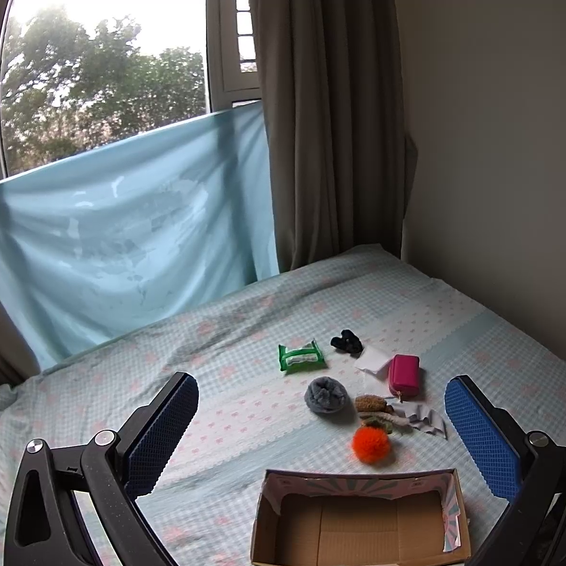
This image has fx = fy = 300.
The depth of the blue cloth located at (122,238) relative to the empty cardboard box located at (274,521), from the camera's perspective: farther.
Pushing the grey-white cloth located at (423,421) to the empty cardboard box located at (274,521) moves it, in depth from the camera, closer
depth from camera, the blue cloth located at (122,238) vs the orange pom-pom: farther
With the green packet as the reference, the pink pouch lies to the right in the picture.
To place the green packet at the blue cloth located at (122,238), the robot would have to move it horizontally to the left in the image.
